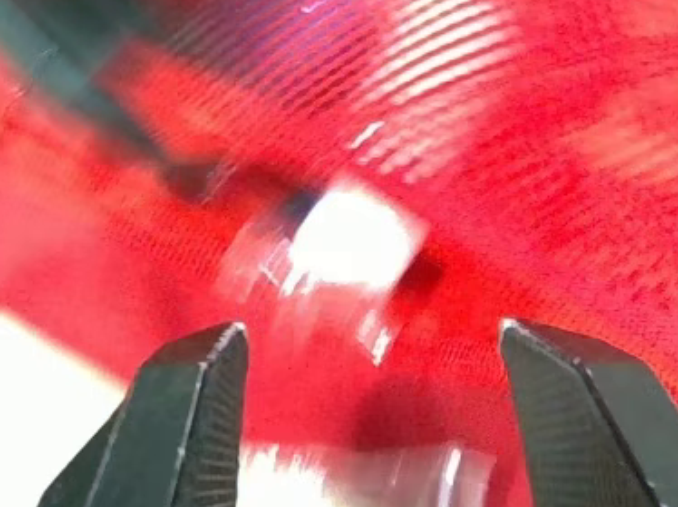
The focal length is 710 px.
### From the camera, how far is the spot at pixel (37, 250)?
The spot at pixel (37, 250) sits about 167 mm away.

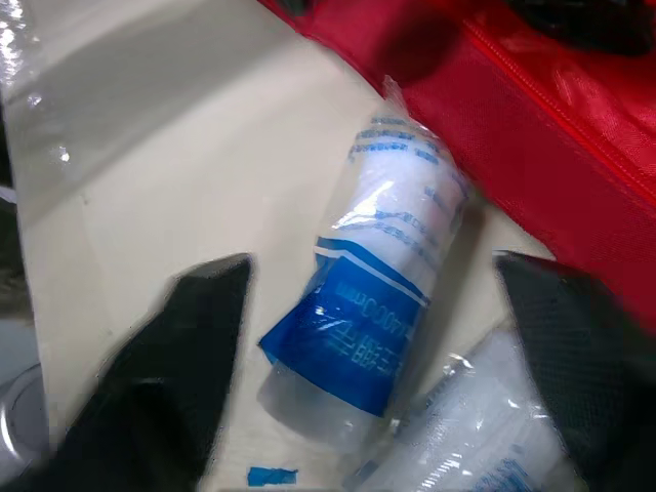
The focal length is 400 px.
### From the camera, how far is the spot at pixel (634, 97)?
The spot at pixel (634, 97) sits about 123 mm away.

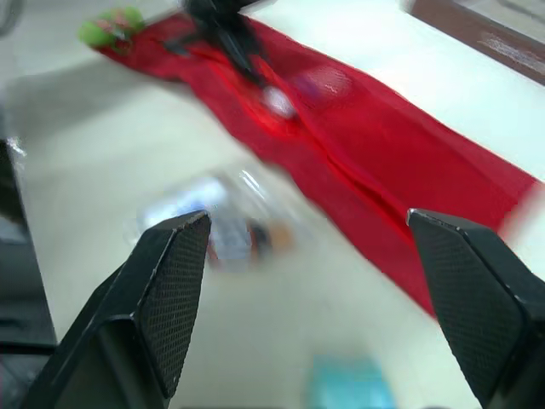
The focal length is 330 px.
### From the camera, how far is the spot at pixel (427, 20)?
The spot at pixel (427, 20) sits about 494 mm away.

